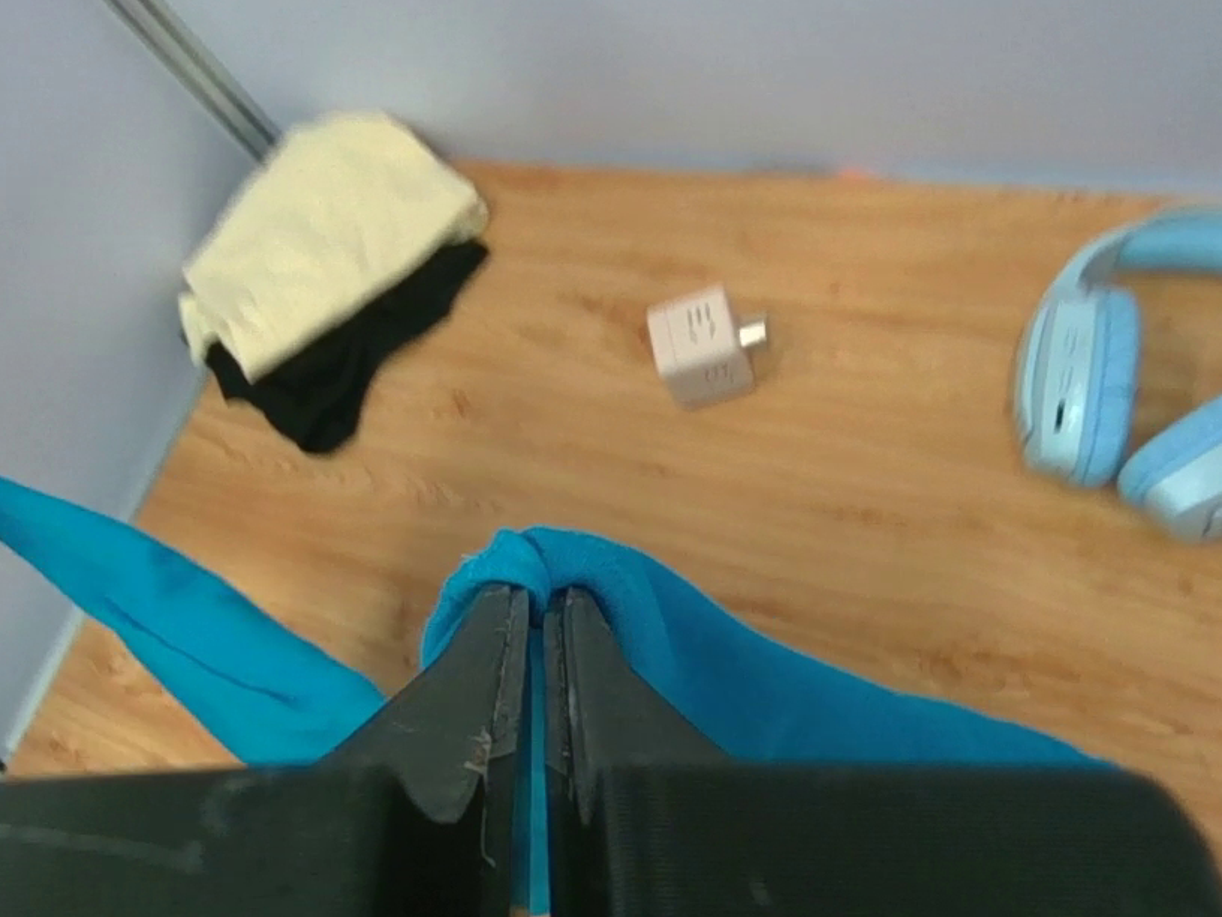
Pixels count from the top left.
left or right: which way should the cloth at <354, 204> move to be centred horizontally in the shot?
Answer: right
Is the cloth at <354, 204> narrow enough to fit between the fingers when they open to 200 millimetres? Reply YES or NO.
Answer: NO
